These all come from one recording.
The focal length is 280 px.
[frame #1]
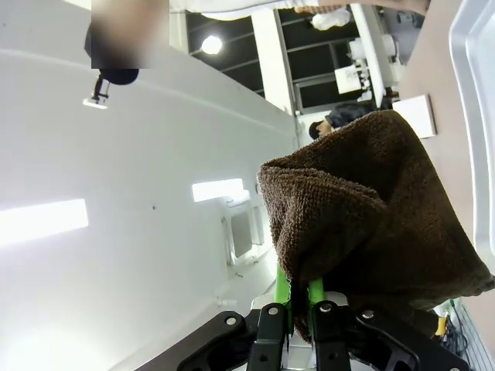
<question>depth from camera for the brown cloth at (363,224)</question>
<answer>Around 11 centimetres.</answer>
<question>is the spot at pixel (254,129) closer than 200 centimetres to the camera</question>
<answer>No.</answer>
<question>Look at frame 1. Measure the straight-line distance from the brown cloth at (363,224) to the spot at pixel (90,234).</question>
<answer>Around 186 centimetres.</answer>
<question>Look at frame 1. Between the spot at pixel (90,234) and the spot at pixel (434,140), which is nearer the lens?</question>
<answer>The spot at pixel (434,140).</answer>
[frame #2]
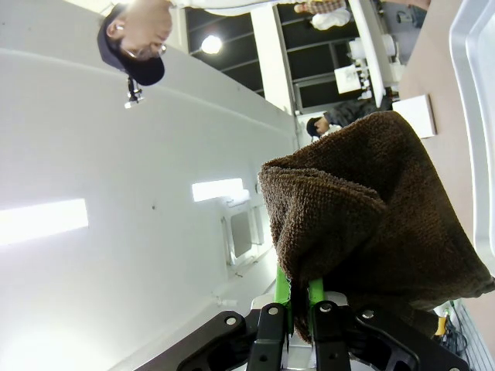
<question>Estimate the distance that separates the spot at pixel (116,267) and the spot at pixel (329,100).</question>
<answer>Around 534 centimetres.</answer>
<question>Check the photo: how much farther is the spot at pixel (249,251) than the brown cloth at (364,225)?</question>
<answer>Around 346 centimetres.</answer>
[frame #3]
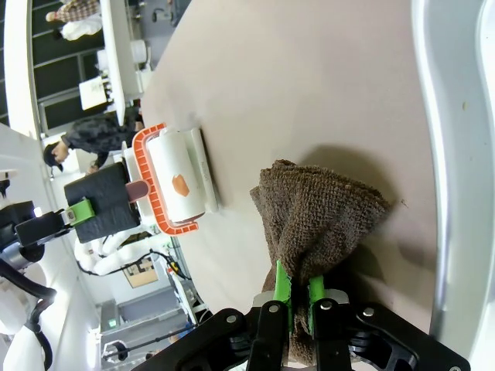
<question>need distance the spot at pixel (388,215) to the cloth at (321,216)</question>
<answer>Around 4 centimetres.</answer>
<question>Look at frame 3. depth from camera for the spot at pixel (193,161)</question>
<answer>Around 33 centimetres.</answer>
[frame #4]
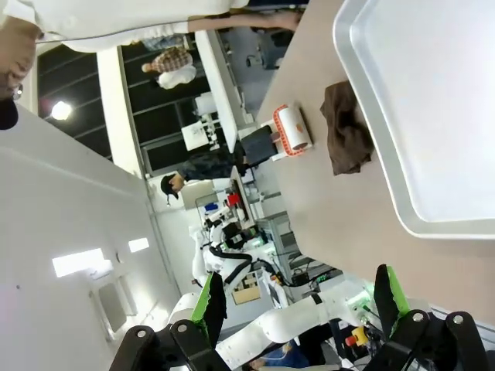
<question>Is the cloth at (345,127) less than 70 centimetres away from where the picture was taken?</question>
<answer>Yes.</answer>
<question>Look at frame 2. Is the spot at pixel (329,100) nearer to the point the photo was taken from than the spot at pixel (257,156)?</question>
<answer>No.</answer>
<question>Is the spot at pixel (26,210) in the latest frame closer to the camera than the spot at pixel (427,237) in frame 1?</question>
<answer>No.</answer>
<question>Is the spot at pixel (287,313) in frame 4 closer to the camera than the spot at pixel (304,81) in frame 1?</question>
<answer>Yes.</answer>
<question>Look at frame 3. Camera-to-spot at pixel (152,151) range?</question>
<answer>Around 30 centimetres.</answer>
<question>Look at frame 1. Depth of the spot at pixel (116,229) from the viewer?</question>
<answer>Around 182 centimetres.</answer>
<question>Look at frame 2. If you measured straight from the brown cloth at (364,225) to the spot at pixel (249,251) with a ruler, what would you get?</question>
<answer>Around 353 centimetres.</answer>
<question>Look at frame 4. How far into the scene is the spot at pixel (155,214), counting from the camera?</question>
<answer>Around 563 centimetres.</answer>
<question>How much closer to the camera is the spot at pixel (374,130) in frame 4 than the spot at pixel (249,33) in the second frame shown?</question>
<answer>508 centimetres.</answer>
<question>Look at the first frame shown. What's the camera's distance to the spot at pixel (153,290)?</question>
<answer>Around 206 centimetres.</answer>
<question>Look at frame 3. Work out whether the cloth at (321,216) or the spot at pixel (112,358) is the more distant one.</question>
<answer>The spot at pixel (112,358).</answer>
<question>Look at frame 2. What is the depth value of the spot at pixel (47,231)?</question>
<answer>Around 135 centimetres.</answer>
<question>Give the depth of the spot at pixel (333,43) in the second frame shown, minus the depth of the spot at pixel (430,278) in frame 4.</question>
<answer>494 centimetres.</answer>
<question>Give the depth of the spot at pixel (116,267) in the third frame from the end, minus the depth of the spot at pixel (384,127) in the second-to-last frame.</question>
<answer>167 centimetres.</answer>
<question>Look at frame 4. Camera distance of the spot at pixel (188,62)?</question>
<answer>Around 475 centimetres.</answer>
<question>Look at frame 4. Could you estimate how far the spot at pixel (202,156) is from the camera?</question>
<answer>Around 260 centimetres.</answer>
